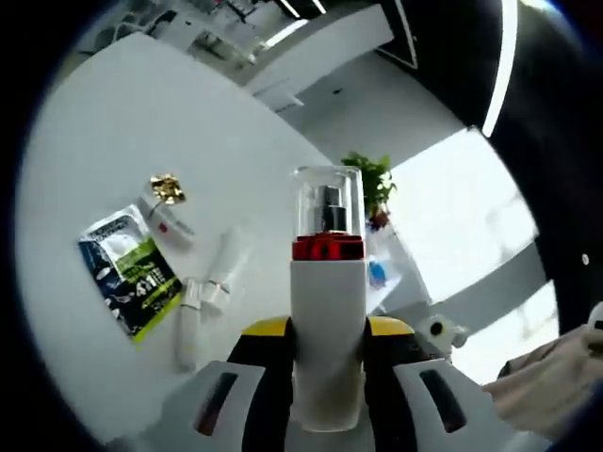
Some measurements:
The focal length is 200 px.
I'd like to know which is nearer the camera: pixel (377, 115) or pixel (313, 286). Pretty sure it's pixel (313, 286).
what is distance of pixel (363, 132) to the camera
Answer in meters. Roughly 2.54 m.
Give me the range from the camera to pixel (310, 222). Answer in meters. Depth: 0.10 m.
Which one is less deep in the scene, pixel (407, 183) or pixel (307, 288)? The nearer one is pixel (307, 288).
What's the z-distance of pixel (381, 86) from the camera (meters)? The camera is 2.41 m from pixel (381, 86).
